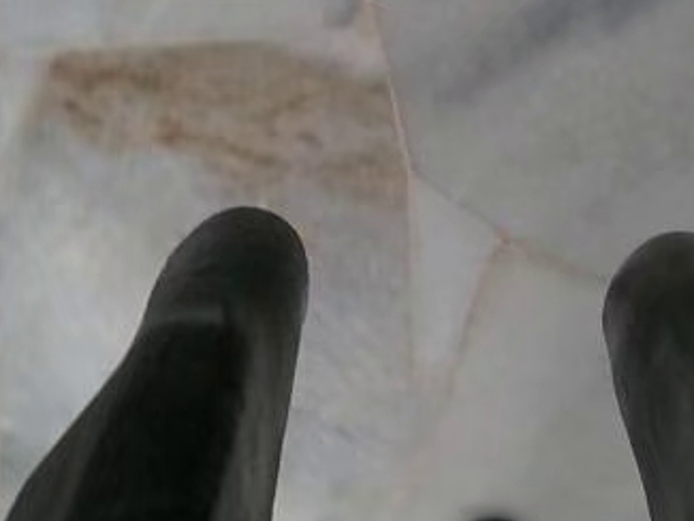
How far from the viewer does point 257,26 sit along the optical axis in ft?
2.172

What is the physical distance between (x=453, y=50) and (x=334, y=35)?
0.300ft

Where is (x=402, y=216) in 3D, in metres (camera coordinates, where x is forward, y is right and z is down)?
(0.646, 0.041, -0.032)

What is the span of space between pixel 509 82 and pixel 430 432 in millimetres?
267

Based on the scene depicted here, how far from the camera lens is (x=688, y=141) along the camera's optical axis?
0.637 metres

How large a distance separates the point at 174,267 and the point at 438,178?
562 millimetres

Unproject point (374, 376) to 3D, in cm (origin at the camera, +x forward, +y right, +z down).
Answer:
(64.2, 2.1, 8.6)

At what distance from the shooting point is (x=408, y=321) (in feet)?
2.105

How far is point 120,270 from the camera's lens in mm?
662

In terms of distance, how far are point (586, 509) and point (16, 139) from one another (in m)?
0.509

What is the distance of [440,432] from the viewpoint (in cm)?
63.7

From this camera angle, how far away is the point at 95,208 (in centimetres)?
66.6

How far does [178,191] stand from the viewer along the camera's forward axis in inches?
26.01

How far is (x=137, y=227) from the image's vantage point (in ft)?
2.173

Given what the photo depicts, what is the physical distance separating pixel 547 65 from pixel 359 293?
22.3cm

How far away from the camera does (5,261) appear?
670 millimetres

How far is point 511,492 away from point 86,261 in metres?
0.359

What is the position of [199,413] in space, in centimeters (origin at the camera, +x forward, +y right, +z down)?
(6.7, -1.1, 1.2)
